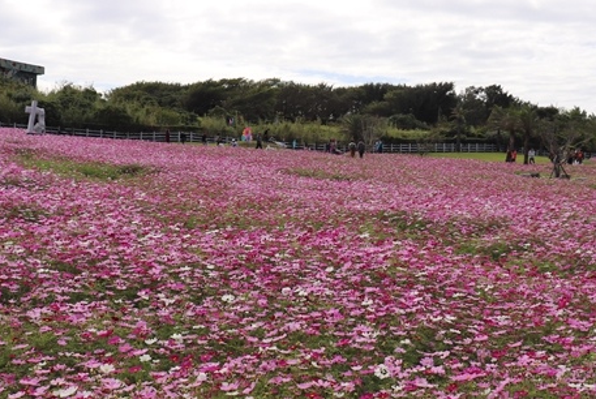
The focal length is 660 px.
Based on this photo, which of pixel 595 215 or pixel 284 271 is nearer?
pixel 284 271

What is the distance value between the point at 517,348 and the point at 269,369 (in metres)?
3.17

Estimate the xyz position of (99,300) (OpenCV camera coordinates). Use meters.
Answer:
(-2.93, 1.49, 10.27)

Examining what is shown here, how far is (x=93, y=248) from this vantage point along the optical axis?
513 inches

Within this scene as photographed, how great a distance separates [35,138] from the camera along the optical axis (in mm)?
39862

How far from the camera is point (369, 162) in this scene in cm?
4141

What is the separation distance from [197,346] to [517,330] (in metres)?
4.28

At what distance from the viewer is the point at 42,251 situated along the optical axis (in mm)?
12553

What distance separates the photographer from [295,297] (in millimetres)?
10410

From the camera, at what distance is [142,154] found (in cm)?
3563

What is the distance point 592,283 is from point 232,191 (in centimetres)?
1331

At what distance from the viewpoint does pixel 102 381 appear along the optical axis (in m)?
7.31

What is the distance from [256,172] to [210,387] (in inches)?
901

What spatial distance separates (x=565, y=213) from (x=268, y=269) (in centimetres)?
1128

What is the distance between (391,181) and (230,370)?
21869 millimetres

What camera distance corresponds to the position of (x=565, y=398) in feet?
22.2

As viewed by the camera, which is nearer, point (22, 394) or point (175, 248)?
point (22, 394)

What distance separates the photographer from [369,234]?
15.6 metres

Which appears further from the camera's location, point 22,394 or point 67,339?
point 67,339

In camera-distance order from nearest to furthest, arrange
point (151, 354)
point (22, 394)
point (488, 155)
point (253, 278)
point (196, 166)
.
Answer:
point (22, 394) < point (151, 354) < point (253, 278) < point (196, 166) < point (488, 155)

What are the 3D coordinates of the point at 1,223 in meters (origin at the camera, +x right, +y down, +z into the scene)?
(-6.37, 0.49, 14.93)

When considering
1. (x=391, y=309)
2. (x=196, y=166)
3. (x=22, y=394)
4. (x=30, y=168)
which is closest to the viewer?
(x=22, y=394)

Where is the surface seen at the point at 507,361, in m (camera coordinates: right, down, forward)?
(2.51, 1.93, 7.93)
